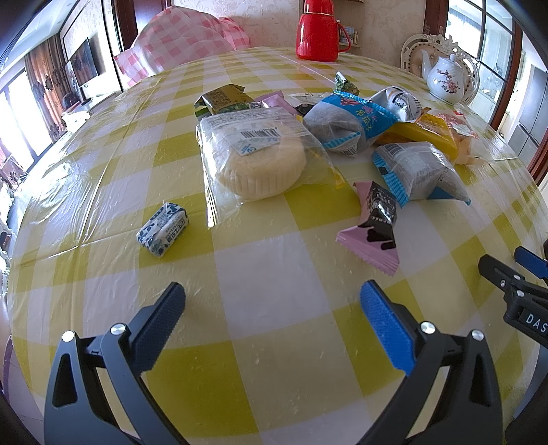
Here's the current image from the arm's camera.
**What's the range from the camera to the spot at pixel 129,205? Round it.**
6 inches

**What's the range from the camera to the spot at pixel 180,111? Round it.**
10 inches

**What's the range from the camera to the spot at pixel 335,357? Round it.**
4 inches

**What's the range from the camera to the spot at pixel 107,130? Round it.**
10 inches

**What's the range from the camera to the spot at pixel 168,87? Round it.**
14 inches

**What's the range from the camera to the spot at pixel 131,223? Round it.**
6 inches

